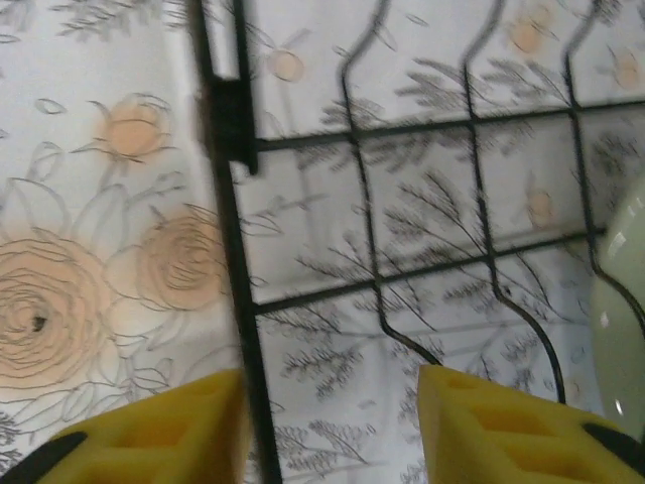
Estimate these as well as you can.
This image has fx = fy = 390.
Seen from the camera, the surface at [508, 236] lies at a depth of 13.6 cm.
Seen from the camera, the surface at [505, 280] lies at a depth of 13.5 cm.
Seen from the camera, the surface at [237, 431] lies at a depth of 8.5 cm.
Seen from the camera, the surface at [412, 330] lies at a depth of 12.6 cm.
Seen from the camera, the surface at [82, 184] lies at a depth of 10.4 cm.
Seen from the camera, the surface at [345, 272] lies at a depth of 12.1 cm.
